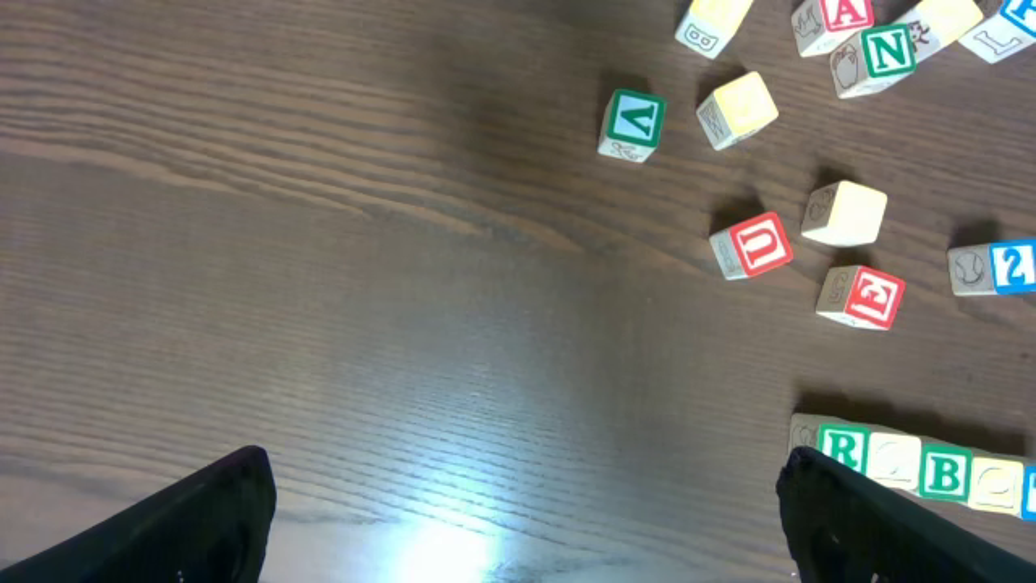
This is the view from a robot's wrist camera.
Is the yellow block at (742, 96)'s width bigger than 2 inches? No
Estimate the camera's range to the yellow block at (742, 96). [inches] No need to be exact. Roughly 12 inches
